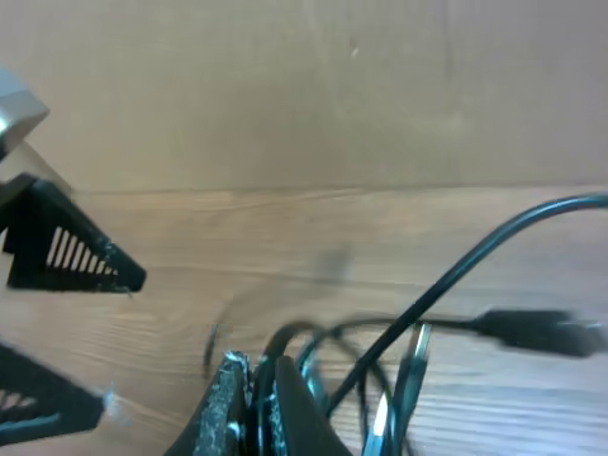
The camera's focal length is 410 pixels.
which of pixel (455, 312) and pixel (161, 203) does the camera see from farther away
A. pixel (455, 312) B. pixel (161, 203)
B. pixel (161, 203)

what's the real distance pixel (161, 203) to pixel (455, 312)
A. 90.9 centimeters B. 56.7 centimeters C. 22.0 centimeters D. 35.3 centimeters
B. 56.7 centimeters

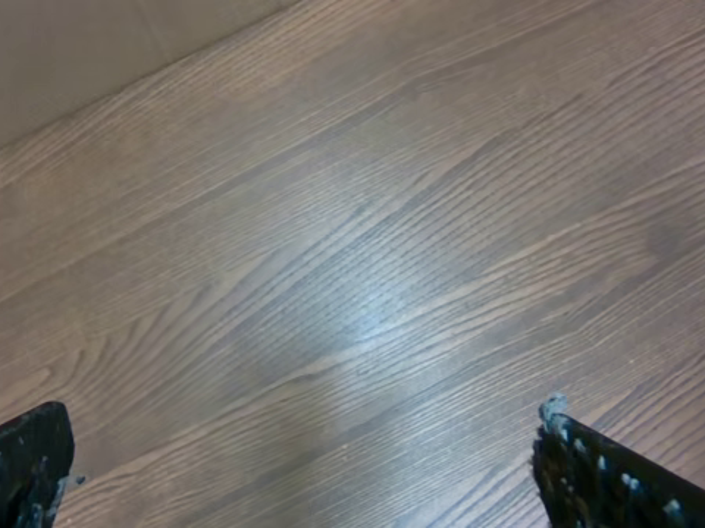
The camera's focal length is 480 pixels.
what's the real distance pixel (262, 319) to pixel (557, 503)
A. 22.7 centimeters B. 73.9 centimeters C. 40.9 centimeters
C. 40.9 centimeters

